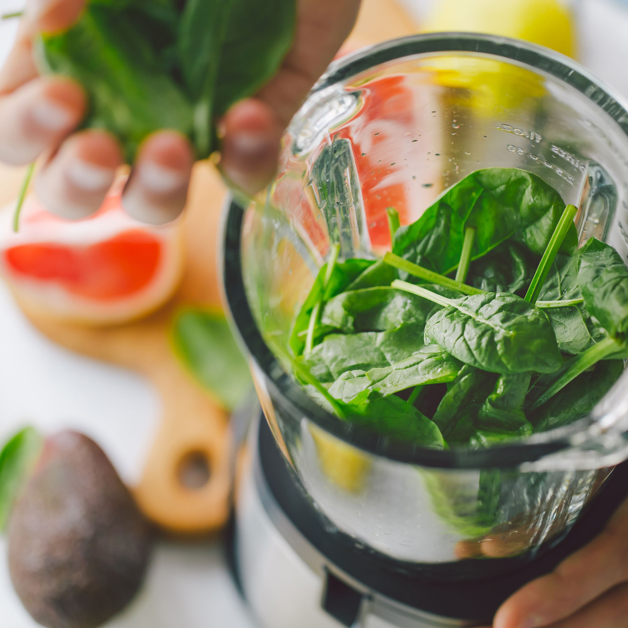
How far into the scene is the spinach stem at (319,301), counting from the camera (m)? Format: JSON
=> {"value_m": 0.32}
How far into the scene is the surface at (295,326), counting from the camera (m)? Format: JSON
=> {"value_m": 0.33}
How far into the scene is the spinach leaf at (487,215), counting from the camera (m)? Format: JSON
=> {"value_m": 0.32}
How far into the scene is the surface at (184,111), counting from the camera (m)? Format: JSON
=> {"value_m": 0.26}
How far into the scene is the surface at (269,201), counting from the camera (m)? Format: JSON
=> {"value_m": 0.31}
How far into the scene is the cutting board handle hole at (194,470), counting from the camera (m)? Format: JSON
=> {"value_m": 0.48}
